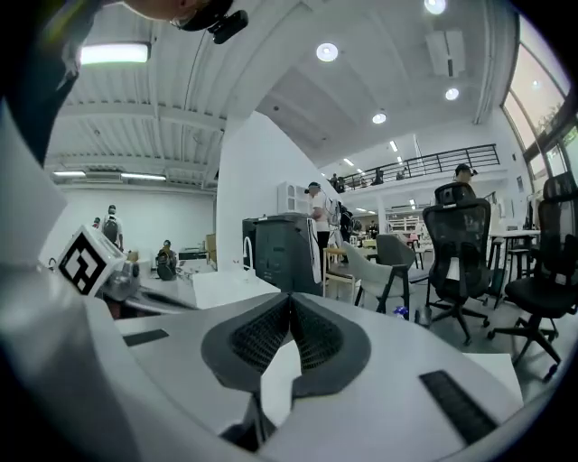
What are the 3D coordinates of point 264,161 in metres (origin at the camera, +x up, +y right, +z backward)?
(1.382, -0.524, -2.652)

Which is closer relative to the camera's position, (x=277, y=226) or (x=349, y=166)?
(x=277, y=226)

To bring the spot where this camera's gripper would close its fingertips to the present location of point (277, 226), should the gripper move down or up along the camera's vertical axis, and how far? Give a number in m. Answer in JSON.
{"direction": "up", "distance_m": 0.068}

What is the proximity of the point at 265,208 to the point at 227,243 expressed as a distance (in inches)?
54.78

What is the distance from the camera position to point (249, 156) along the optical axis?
2.39 m

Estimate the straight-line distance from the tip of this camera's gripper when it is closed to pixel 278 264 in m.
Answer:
1.21

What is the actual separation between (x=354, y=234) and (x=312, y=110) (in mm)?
5170

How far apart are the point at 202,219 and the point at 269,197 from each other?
2957 millimetres

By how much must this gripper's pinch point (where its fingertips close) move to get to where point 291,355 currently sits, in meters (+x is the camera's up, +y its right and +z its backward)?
(-0.337, 0.013, -0.222)

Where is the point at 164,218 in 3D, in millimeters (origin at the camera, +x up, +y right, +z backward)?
(275, -3919, -3427)

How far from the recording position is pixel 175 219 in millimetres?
3641

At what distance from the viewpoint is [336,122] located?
5.05 meters

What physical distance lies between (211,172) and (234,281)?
3.09 metres

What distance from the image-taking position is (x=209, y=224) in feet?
14.08

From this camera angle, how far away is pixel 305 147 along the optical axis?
6699 mm

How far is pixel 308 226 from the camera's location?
1457mm

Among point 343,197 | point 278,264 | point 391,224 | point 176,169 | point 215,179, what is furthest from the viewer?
point 343,197

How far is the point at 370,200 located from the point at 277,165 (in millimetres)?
4634

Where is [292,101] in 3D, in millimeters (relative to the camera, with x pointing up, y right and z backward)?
(4798, 104, -4110)

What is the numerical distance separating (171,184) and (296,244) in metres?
4.81

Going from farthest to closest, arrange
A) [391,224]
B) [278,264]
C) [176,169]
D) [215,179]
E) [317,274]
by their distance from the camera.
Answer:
[391,224]
[215,179]
[176,169]
[317,274]
[278,264]

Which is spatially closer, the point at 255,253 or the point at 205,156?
the point at 255,253

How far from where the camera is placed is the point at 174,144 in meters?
2.02

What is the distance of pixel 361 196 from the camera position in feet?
18.34

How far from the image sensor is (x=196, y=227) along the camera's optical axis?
158.41 inches

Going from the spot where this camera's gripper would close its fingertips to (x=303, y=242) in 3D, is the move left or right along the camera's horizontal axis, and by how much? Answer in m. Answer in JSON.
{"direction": "right", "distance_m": 0.154}

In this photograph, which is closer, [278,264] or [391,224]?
[278,264]
